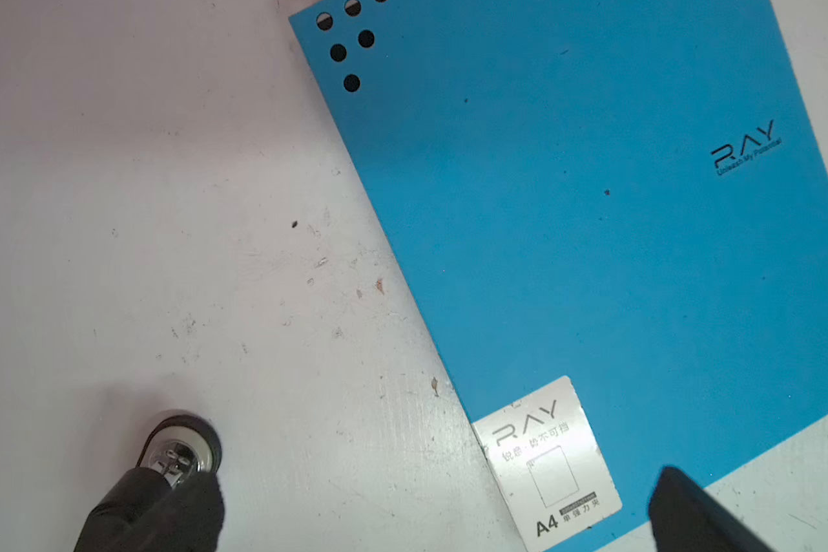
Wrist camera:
Width of the white label at (542,452) greater than 3 cm? -> yes
How far from the white label at (542,452) is the blue cover at (573,121) (centimeters)? Use a full sentence. -> The Euclidean distance from the blue cover at (573,121) to the white label at (542,452) measures 16.8 cm.
